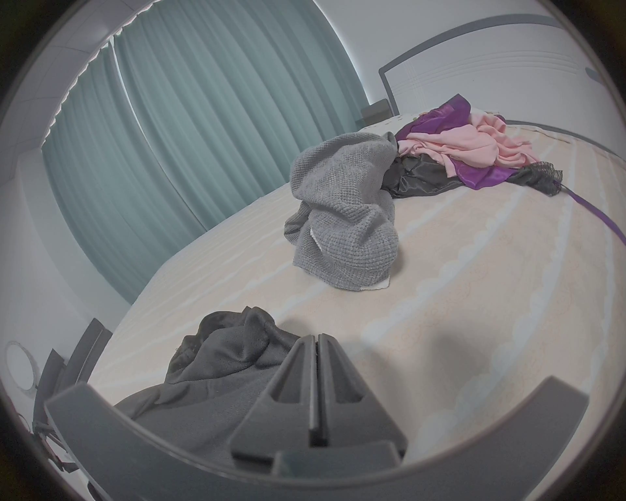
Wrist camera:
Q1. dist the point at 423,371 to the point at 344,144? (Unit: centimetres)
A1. 24.8

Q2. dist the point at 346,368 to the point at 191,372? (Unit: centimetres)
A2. 14.4

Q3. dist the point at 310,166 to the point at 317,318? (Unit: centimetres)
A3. 18.1

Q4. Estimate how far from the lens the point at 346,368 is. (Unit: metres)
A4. 0.061

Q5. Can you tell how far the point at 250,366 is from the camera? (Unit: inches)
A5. 4.6

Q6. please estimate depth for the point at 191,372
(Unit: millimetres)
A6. 110

